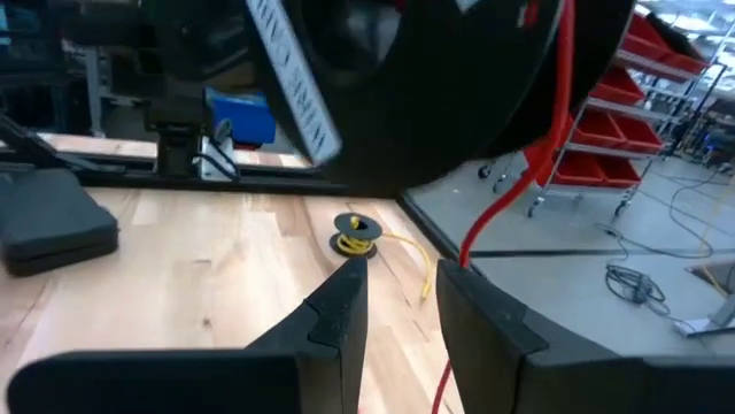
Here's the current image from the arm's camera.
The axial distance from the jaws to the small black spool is 367 millimetres.
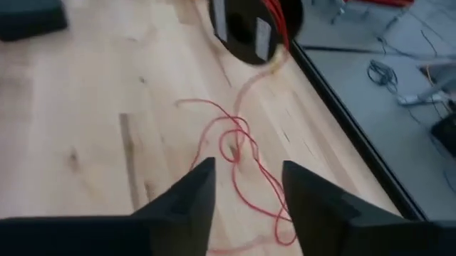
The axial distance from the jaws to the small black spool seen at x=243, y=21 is 87 millimetres.
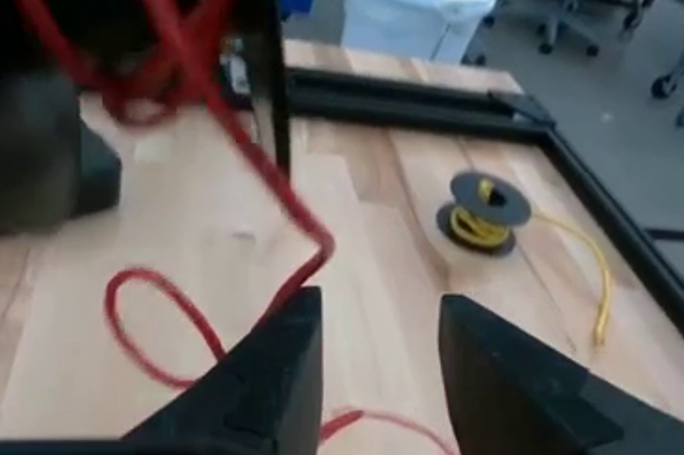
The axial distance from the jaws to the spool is 343 millimetres.
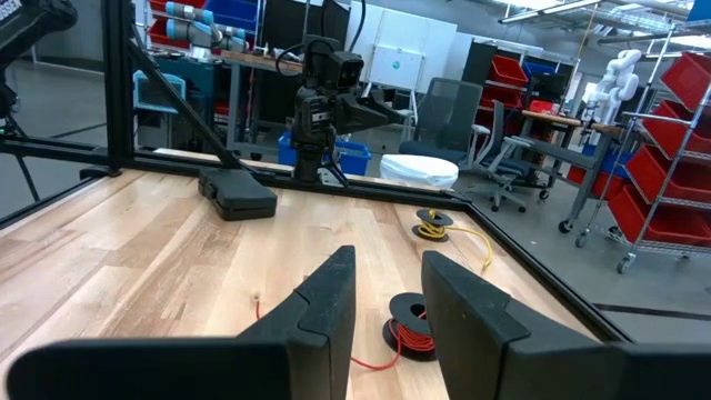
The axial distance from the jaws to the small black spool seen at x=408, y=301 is 223 millimetres.
